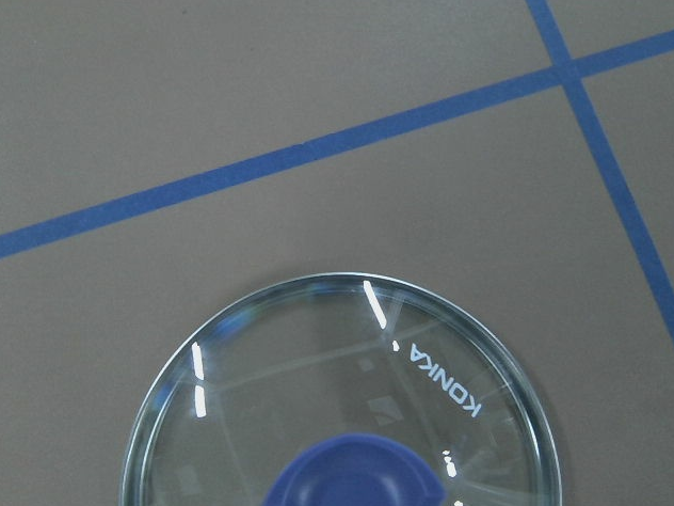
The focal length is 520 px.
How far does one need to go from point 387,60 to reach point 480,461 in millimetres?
189

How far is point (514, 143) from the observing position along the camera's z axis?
0.794 feet

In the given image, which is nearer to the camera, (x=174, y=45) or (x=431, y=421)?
(x=431, y=421)

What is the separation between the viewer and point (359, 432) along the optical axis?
8.71 inches

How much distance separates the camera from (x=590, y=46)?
0.819 feet

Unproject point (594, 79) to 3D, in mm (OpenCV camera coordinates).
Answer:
(126, -85, 247)

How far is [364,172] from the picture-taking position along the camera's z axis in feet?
0.79

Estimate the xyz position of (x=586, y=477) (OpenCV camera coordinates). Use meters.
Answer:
(0.107, 0.097, 0.216)

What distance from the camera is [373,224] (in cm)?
23.7

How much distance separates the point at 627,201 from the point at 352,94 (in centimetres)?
14.0

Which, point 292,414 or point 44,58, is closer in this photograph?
point 292,414

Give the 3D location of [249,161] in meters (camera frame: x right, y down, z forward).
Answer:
(-0.040, -0.042, 0.244)

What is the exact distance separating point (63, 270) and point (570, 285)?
0.23 meters

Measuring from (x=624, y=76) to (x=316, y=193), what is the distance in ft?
0.54

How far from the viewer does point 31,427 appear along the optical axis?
227mm

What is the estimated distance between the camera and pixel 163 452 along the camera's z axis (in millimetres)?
223

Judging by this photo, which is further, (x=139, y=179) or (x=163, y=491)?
(x=139, y=179)

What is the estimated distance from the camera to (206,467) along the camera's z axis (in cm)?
22.2

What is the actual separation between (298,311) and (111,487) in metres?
0.10

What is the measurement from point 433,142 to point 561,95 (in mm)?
68

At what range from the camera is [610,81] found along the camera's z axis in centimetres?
24.6
